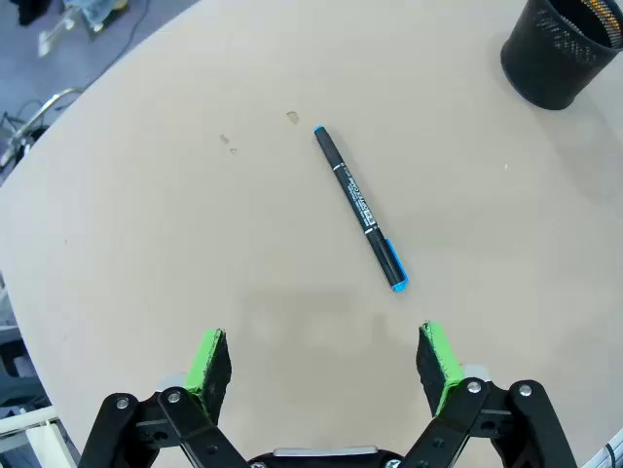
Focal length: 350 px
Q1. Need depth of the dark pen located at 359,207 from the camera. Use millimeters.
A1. 242 mm

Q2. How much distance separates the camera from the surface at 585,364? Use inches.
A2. 8.3 in

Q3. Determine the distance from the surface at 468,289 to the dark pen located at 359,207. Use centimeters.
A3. 9.8 cm

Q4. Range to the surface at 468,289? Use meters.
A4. 0.233 m

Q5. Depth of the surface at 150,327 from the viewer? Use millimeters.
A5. 265 mm

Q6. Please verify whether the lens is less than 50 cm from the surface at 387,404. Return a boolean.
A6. true

